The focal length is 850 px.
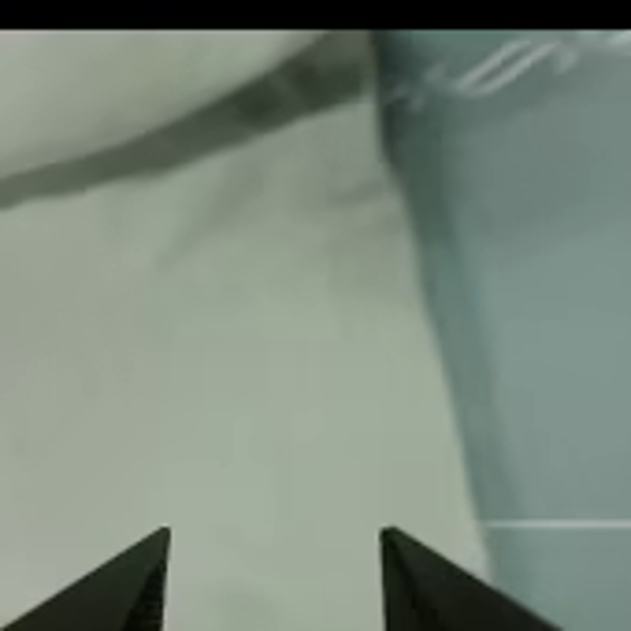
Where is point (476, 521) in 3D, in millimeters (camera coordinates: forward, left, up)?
(256, -49, -62)

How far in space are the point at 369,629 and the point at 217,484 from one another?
73 millimetres

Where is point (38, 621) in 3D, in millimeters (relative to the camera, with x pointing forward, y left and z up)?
(134, 45, -50)

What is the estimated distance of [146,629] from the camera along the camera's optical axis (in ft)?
0.542

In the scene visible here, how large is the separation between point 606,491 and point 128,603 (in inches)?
5.69

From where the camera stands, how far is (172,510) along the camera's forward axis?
0.311 metres

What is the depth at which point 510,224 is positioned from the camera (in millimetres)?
229

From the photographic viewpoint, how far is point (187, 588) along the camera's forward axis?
0.319 metres

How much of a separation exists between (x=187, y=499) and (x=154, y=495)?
0.050 feet

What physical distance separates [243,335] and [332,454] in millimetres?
48

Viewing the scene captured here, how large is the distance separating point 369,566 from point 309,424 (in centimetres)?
5.2

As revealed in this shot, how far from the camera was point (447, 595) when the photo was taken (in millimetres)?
153

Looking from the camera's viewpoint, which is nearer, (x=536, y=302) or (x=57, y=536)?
(x=536, y=302)

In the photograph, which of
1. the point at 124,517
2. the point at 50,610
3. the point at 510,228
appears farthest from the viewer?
the point at 124,517

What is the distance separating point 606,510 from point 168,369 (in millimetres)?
147

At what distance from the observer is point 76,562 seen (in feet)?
1.126

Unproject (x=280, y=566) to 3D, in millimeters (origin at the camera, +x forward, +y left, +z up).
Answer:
(295, 12, -89)

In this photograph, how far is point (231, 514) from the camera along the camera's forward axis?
29.8 centimetres

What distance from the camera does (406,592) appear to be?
0.557 feet

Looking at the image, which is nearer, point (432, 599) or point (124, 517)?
point (432, 599)

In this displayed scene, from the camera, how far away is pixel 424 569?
0.166 metres

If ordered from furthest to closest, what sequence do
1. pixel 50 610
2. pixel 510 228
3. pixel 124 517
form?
pixel 124 517 → pixel 510 228 → pixel 50 610
